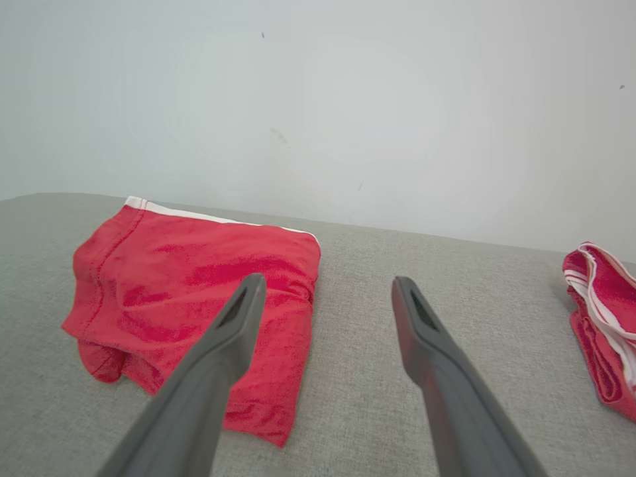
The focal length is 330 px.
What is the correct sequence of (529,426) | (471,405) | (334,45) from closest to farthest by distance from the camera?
1. (471,405)
2. (529,426)
3. (334,45)

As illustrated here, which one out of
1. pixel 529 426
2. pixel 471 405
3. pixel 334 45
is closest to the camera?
pixel 471 405

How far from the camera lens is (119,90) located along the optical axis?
0.641 metres

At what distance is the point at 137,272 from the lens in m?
0.221

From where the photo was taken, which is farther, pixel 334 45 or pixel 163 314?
pixel 334 45

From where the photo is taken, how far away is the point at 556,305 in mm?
273

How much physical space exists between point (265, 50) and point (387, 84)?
206 millimetres

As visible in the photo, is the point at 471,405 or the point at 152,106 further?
the point at 152,106

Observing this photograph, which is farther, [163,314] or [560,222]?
[560,222]

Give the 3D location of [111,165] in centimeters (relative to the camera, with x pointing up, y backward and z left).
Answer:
(16.1, -73.5, 45.7)

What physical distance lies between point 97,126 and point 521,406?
847 mm

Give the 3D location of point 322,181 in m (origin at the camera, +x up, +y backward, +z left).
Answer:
(0.105, -0.602, -0.009)

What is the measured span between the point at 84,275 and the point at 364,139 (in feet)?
1.460

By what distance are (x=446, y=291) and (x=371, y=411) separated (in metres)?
0.137

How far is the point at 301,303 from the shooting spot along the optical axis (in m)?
0.223

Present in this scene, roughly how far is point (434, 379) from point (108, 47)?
77.8cm

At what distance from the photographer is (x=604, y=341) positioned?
21.9 centimetres

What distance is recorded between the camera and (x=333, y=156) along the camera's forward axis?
57.6 centimetres

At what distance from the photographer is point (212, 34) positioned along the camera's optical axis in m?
0.543

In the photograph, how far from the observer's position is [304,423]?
0.187 m

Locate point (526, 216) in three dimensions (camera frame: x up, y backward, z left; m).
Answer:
(0.037, -0.527, -0.346)

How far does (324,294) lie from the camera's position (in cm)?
27.9

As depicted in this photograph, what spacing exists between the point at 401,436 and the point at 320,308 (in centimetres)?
11.0
